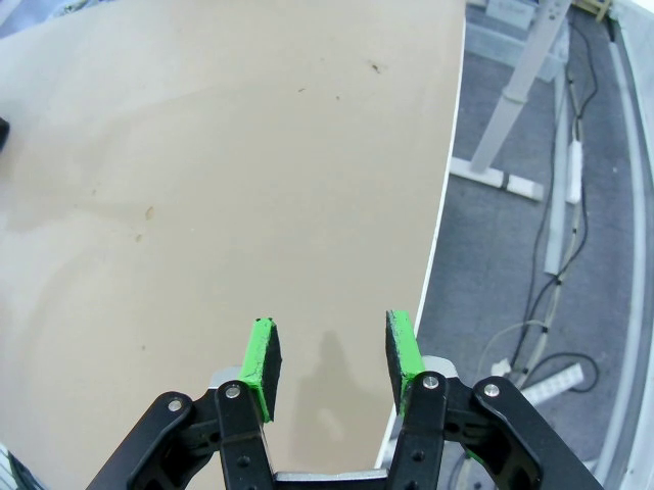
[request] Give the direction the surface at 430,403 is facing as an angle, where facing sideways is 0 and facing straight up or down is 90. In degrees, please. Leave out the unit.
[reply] 33
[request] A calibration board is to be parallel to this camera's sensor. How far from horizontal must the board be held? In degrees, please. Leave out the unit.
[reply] 18
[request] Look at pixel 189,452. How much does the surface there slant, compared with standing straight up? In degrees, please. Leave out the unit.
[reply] 36
